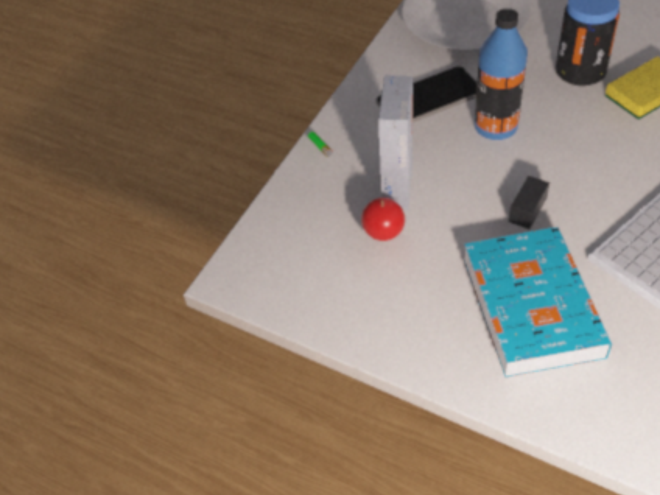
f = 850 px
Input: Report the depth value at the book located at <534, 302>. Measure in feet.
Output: 3.5 feet
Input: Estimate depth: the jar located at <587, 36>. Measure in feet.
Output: 4.2 feet
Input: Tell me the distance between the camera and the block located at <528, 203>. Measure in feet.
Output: 3.8 feet
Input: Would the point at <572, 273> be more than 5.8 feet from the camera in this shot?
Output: No
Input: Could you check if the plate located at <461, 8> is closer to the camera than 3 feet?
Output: No
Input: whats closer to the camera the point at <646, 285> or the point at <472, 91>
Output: The point at <646, 285>
